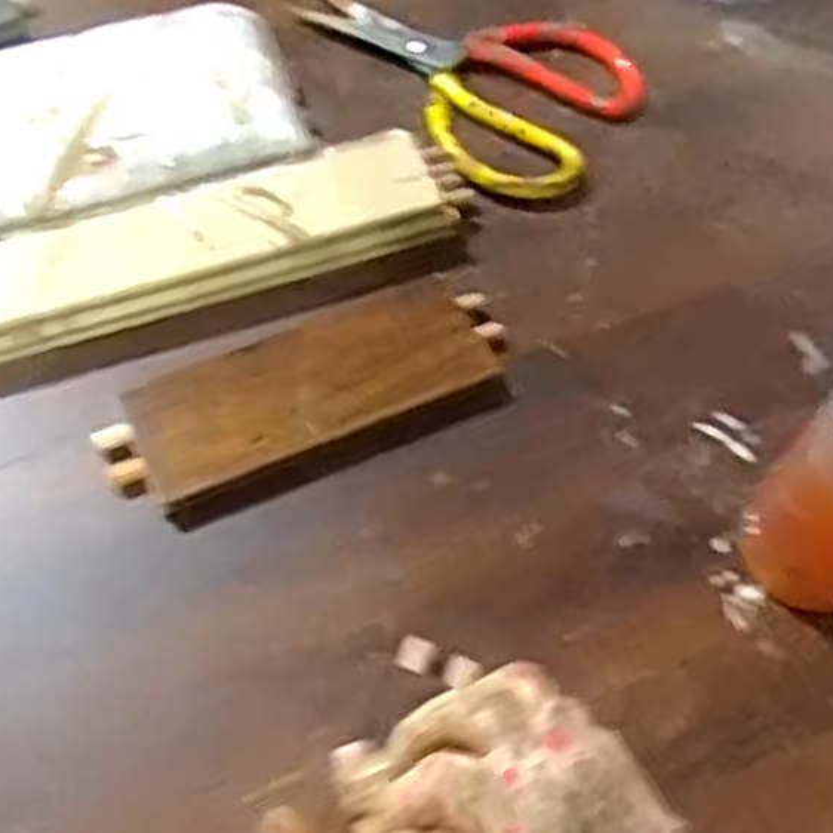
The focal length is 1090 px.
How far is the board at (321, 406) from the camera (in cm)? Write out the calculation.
Edge pixels: (108, 482), (498, 323)
True span ≈ 20.4 cm
Apparent span = √((498 - 108)² + (482 - 323)²) = 421 px
Distance from the camera = focal length · true span / apparent span = 1090 · 20.4 / 421 = 52.8 cm
